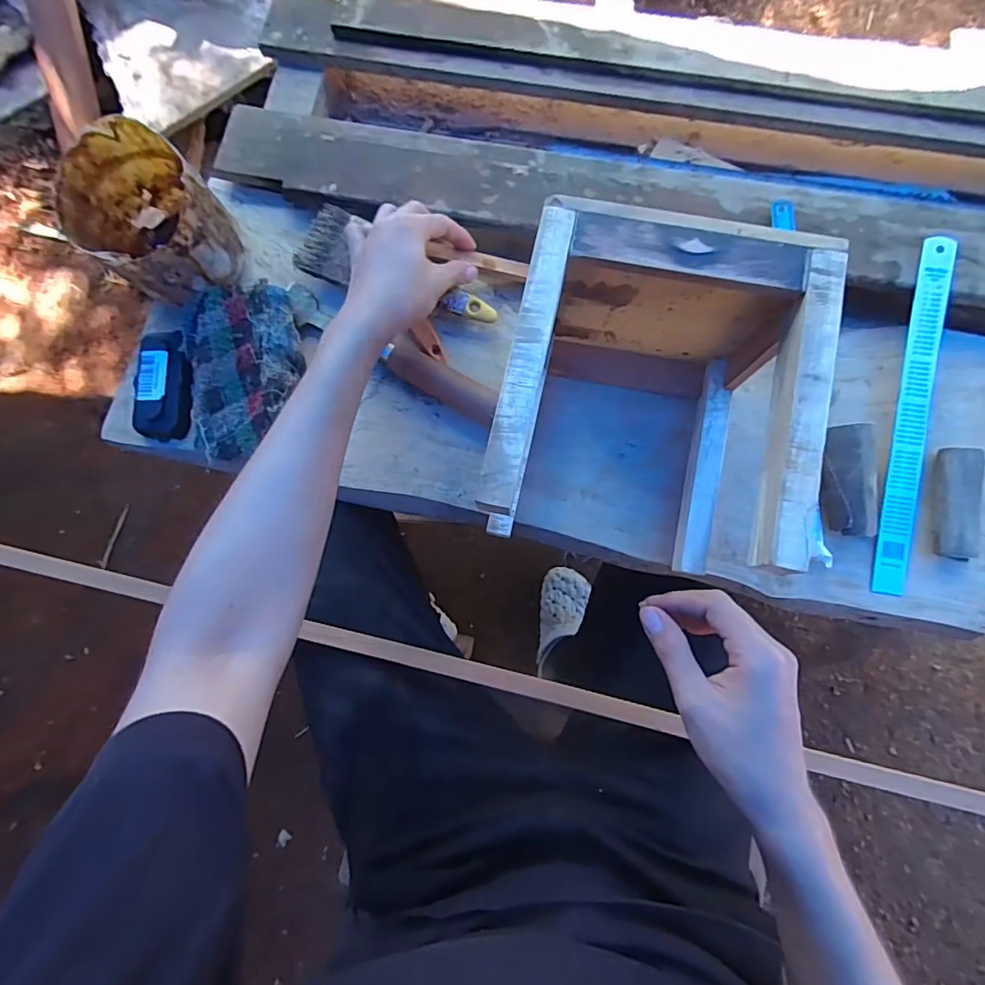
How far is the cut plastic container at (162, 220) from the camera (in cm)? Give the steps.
Edges: (63, 155), (242, 277)
Actual span ≈ 20.2 cm
Apparent span = √((242 − 63)² + (277 − 155)²) = 217 px
Focal length ≈ 520 px
Depth = focal length × actual span / apparent span = 520 × 20.2 / 217 = 48.4 cm
